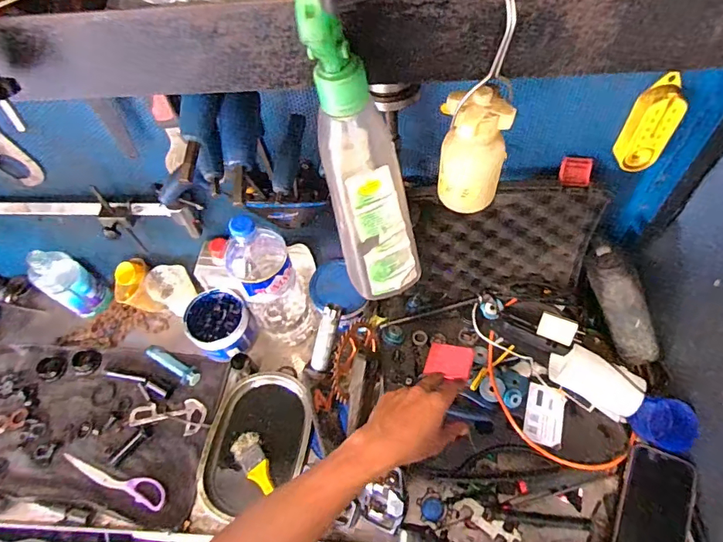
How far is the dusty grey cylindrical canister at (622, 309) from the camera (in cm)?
63.7
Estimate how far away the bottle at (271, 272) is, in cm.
70.4
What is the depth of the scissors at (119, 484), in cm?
70.8
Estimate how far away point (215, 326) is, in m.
0.760
